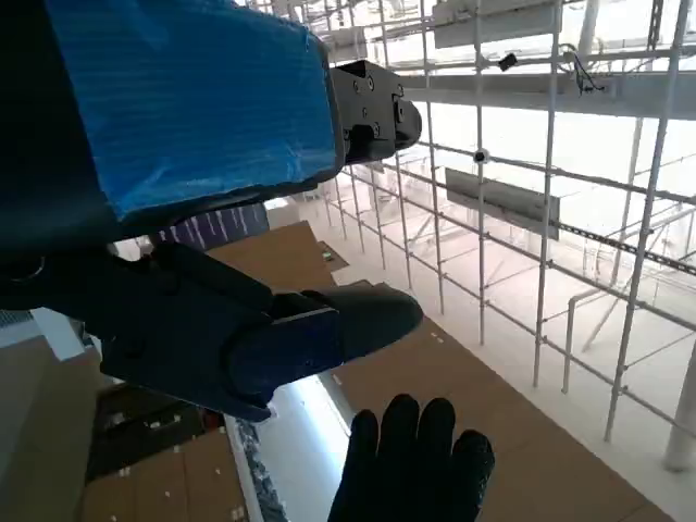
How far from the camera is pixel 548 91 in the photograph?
7.243 feet

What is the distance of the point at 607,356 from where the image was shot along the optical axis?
8.499 ft

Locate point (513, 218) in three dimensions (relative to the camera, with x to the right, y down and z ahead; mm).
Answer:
(1117, -304, 2836)

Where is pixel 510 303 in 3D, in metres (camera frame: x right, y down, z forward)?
(1.254, 0.307, 3.248)

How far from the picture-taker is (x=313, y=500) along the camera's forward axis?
7.870 feet

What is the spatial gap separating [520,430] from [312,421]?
1.391 meters

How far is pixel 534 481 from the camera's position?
1921mm

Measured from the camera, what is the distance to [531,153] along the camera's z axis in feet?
8.517

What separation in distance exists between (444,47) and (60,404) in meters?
3.274

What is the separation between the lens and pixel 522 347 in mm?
3064

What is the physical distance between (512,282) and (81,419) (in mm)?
3098

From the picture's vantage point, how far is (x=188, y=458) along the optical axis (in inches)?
94.64

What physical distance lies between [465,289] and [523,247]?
0.718 meters

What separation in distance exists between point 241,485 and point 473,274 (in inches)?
94.11

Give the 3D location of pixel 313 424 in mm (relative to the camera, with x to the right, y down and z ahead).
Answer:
(-223, 1102, 2914)

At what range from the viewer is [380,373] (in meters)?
2.715

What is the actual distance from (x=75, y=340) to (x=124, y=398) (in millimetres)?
2342

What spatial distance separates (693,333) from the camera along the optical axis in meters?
2.464

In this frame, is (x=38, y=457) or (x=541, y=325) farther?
(x=541, y=325)

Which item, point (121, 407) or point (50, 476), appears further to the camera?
point (121, 407)

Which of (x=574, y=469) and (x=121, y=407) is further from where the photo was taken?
(x=121, y=407)
